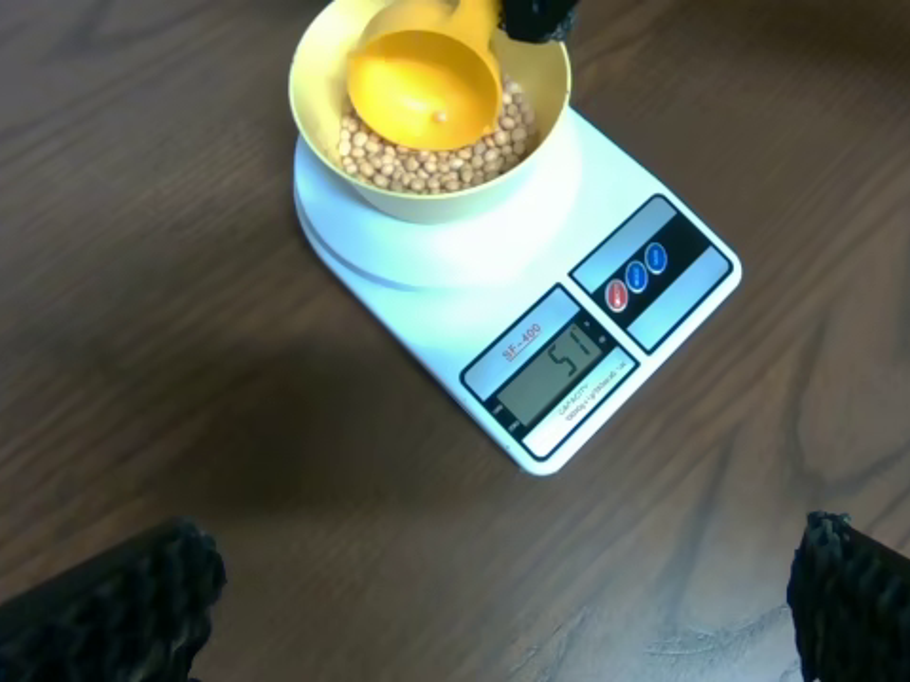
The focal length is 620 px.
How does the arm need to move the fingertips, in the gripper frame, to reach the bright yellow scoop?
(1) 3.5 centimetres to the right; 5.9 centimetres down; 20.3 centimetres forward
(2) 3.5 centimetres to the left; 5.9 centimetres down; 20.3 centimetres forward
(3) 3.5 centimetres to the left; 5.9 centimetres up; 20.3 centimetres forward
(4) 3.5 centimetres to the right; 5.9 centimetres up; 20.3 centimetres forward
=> 3
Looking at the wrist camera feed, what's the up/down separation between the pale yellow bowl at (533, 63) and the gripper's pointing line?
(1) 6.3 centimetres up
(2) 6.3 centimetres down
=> 1
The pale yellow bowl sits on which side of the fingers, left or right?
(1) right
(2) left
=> 1
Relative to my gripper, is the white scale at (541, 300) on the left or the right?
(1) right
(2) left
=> 1
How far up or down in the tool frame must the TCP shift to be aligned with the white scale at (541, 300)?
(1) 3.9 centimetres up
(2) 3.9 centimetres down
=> 2
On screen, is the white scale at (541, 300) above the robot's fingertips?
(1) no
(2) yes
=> 2
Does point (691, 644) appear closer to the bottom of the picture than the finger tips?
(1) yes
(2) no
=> 1
